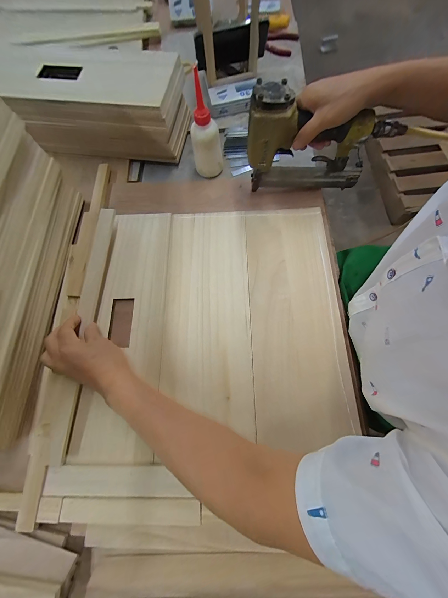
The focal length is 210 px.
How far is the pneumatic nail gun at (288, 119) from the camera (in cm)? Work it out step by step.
Edge pixels: (247, 129), (407, 129)
True size: about 27.5 cm
Apparent size = 407 - 247 = 160 px
Distance = focal length * true size / apparent size = 210 * 27.5 / 160 = 36.1 cm
